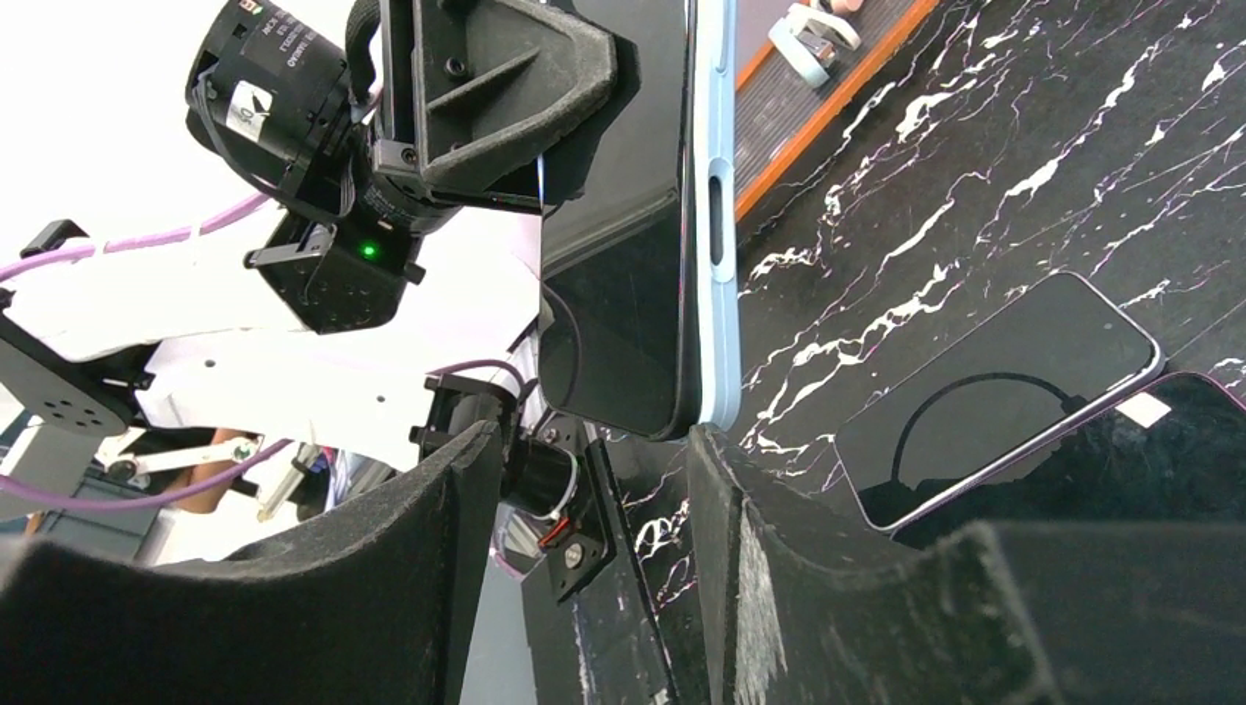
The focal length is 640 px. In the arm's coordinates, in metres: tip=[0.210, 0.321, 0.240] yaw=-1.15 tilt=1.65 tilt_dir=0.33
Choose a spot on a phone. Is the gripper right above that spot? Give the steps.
Phone: pixel (617, 265)
Going straight down, the gripper lands at: (1014, 669)
Gap right in the picture ≈ 0.021 m (as if seen from straight overhead; perspective puts the point's pixel left of the landing spot)
Gap up in the picture ≈ 0.038 m
Picture right, in the arm's axes = (cos(yaw), sin(yaw)) = (cos(-1.15), sin(-1.15)) = (0.408, -0.913)
Picture up, in the arm's axes = (-sin(yaw), cos(yaw)) = (0.913, 0.408)
Move = gap right × picture right + gap up × picture up = 0.021 × (0.408, -0.913) + 0.038 × (0.913, 0.408) = (0.043, -0.004) m
Target = tip + move = (0.210, 0.321) + (0.043, -0.004) = (0.253, 0.317) m
Length of the move = √(0.043² + (-0.004)²) = 0.043 m
Lined up (within 0.02 m)? 0.043 ≥ 0.02, so no
